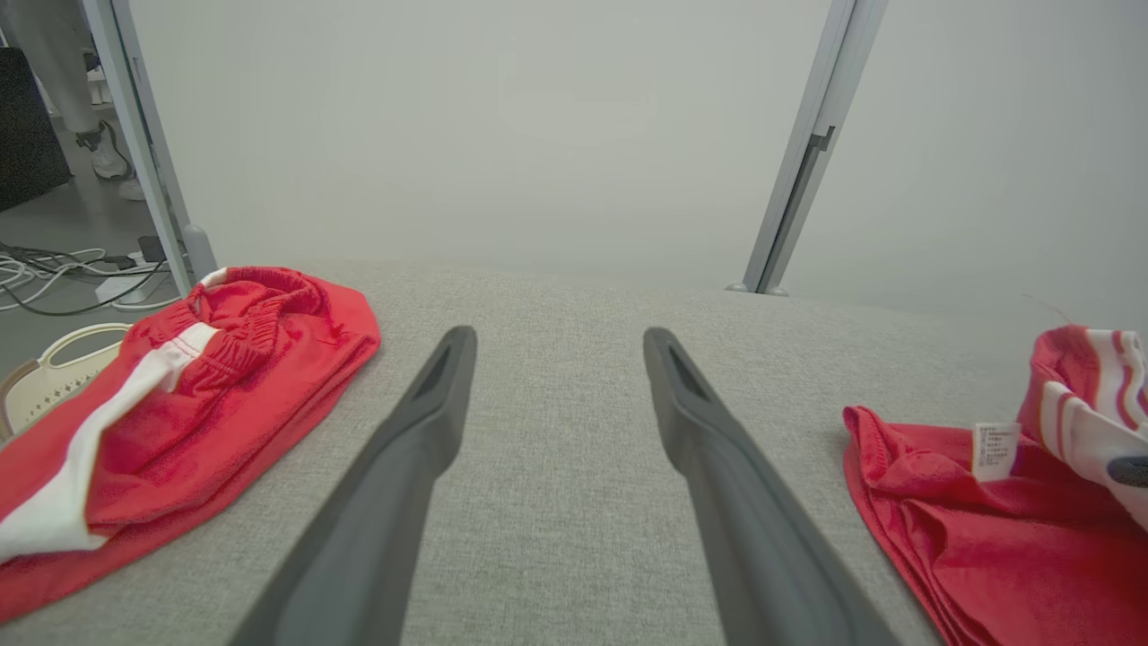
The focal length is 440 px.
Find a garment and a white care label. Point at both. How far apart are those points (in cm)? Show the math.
Garment: at (225, 379), depth ≈ 22.4 cm
White care label: at (994, 436), depth ≈ 21.6 cm
Difference across the image ≈ 39.6 cm
Depth difference = 22.4 − 21.6 = 0.8 cm
Straight-line distance = √(difference across the image² + depth difference²) = √(39.6² + 0.8²) = 39.6 cm
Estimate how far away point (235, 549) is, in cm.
18.3
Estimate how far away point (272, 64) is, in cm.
61.8
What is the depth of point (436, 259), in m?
0.767
